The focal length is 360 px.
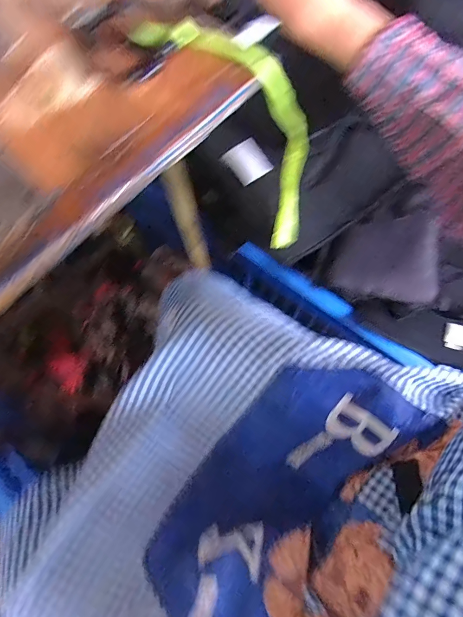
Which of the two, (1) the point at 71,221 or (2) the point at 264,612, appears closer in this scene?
(1) the point at 71,221

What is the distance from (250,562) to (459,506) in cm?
20.7

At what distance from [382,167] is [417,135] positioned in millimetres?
206

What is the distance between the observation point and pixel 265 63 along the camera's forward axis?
1.155 ft

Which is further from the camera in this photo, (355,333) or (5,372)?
(5,372)

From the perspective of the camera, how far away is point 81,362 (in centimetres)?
98.2

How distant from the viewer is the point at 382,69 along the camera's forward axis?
0.31 metres

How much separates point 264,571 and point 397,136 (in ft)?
1.42

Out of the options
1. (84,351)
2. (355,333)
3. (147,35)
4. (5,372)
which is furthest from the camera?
(84,351)

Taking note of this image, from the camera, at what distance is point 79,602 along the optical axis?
12.44 inches

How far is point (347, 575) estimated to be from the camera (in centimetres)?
32.1

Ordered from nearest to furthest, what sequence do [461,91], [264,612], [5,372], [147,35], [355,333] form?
[461,91] → [264,612] → [147,35] → [355,333] → [5,372]

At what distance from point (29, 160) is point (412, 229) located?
0.49 meters

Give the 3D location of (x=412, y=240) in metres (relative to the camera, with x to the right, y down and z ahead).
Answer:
(0.272, -0.102, 0.541)

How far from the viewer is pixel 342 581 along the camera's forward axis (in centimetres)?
32.2

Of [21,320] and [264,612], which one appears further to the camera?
[21,320]

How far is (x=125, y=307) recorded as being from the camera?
41.56 inches

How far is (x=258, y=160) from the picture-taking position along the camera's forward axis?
1.768 ft

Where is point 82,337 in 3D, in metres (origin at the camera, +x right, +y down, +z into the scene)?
(-0.410, 0.081, 0.993)

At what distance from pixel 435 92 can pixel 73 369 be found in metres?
0.95

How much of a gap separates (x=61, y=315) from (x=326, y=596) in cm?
87.4

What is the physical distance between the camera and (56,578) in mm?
318

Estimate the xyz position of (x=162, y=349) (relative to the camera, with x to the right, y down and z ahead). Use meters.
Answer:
(-0.076, 0.045, 0.398)
